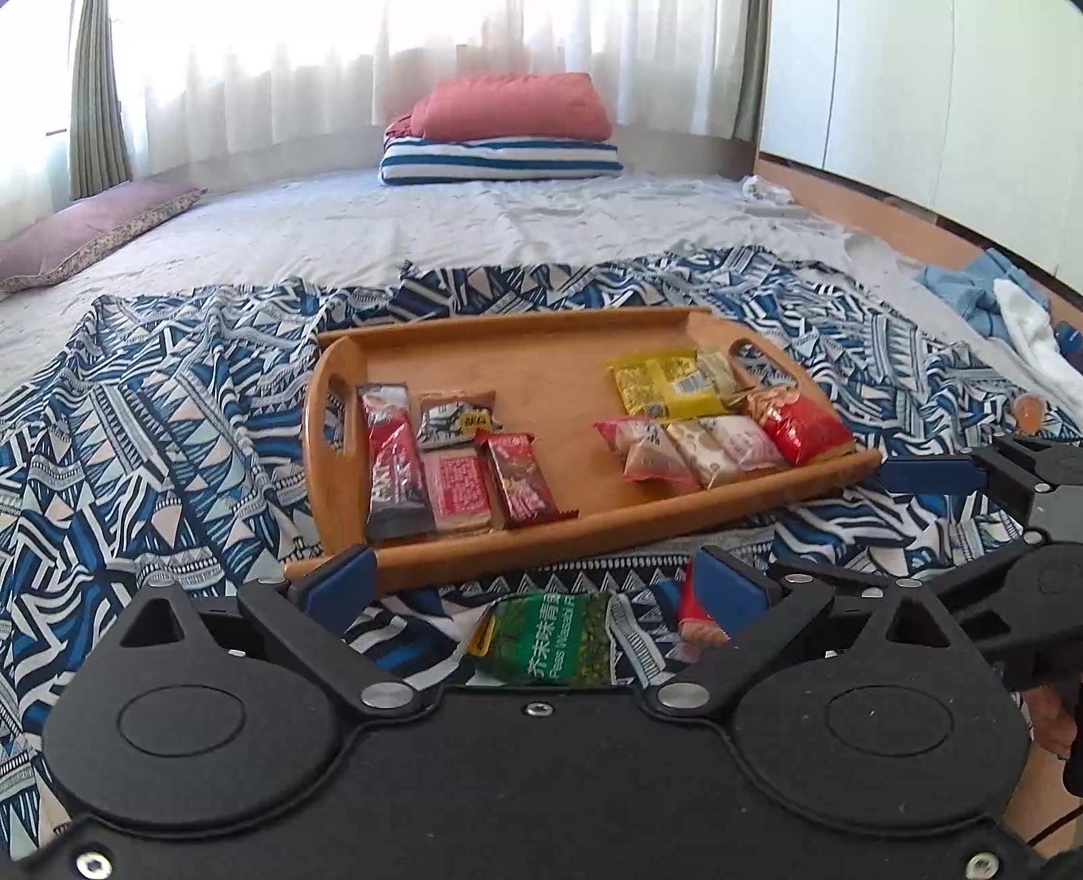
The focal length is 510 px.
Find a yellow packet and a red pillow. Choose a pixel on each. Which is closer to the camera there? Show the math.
Yellow packet: at (663, 386), depth ≈ 36.0 cm
Red pillow: at (562, 105), depth ≈ 116.6 cm
Depths: 36.0 < 116.6
Closer: yellow packet
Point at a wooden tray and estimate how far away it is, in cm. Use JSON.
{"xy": [543, 365], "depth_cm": 40.2}
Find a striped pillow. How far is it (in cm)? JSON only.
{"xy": [411, 160], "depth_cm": 111.2}
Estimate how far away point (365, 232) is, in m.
0.76
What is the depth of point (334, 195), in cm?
105.0
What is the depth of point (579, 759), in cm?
4.9
